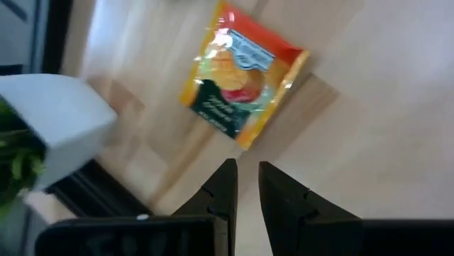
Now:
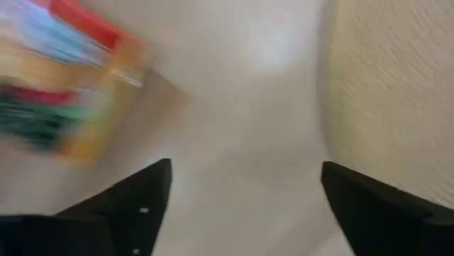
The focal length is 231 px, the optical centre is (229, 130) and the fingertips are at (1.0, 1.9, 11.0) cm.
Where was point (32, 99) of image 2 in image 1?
[233, 99]
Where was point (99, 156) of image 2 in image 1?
[255, 141]
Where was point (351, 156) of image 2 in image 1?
out of view
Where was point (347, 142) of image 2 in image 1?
out of view
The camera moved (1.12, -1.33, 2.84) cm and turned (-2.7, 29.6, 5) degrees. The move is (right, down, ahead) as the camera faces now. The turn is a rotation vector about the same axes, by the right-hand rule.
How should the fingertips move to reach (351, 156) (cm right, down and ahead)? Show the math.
In image 1: out of view, so can't triangulate
Depth ≈ 17.4 cm
Right of the camera = (x - centre x) · depth / focal length = (351 - 229) · 17.4 / 231 = 9.2 cm
Down from the camera = (y - centre y) · depth / focal length = (156 - 130) · 17.4 / 231 = 2.0 cm
Offset = (right, down, depth) - fingertips = (9.2, 2.0, 17.4) - (1.0, 1.9, 11.0) = (8.2, 0.1, 6.4) cm
Would closing now pinch that exact spot? no
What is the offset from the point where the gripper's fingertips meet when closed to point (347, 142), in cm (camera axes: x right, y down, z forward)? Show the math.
In image 1: out of view, so can't triangulate
Depth ≈ 17.0 cm
Right of the camera = (x - centre x) · depth / focal length = (347 - 229) · 17.0 / 231 = 8.7 cm
Down from the camera = (y - centre y) · depth / focal length = (142 - 130) · 17.0 / 231 = 0.9 cm
Offset = (right, down, depth) - fingertips = (8.7, 0.9, 17.0) - (1.0, 1.9, 11.0) = (7.7, -1.0, 6.0) cm
Would closing now pinch that exact spot? no
